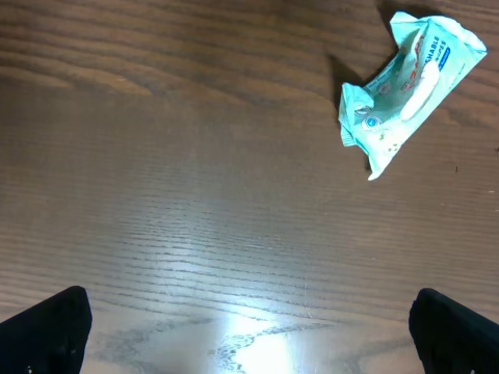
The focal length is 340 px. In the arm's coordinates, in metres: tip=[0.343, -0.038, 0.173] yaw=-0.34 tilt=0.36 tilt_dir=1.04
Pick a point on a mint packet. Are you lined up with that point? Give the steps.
Mint packet: at (387, 107)
Going straight down, the gripper lands at: (231, 205)
Error right in the image ≈ 0.108 m
Error up in the image ≈ 0.076 m
Image right, in the arm's axes = (cos(yaw), sin(yaw)) = (cos(-0.34), sin(-0.34)) = (0.943, -0.333)
Image up, in the arm's axes = (-sin(yaw), cos(yaw)) = (0.333, 0.943)
Move = error right × image right + error up × image up = 0.108 × (0.943, -0.333) + 0.076 × (0.333, 0.943) = (0.127, 0.036) m
Goal = tip + move = (0.343, -0.038) + (0.127, 0.036) = (0.470, -0.002) m
Distance to move = √(0.127² + 0.036²) = 0.132 m
Lined up (within 0.02 m)? 0.132 ≥ 0.02, so no
